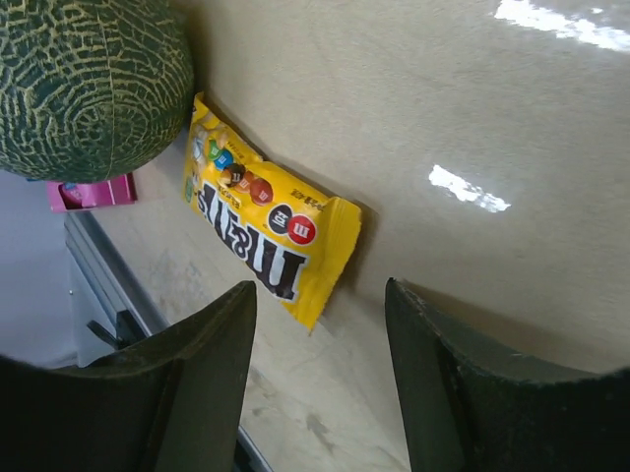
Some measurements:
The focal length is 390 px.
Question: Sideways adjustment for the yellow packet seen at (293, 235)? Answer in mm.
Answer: The left/right gap between the gripper fingers and the yellow packet seen at (293, 235) measures 11 mm left.

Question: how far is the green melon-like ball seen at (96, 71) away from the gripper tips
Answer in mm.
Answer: The gap between the jaw tips and the green melon-like ball seen at (96, 71) is about 125 mm.

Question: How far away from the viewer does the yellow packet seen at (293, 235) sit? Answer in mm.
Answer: From the viewpoint of this photo, the yellow packet seen at (293, 235) is 159 mm away.

